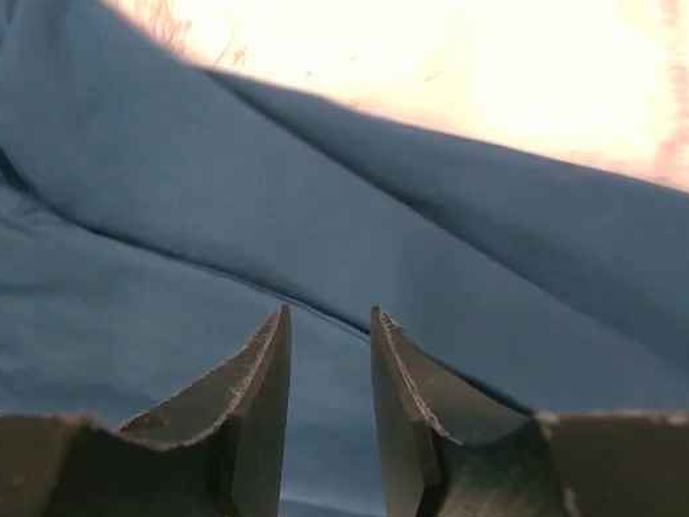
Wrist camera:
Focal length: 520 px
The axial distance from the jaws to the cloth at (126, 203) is 0.12 m.
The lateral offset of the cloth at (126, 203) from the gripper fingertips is 0.11 m to the left.
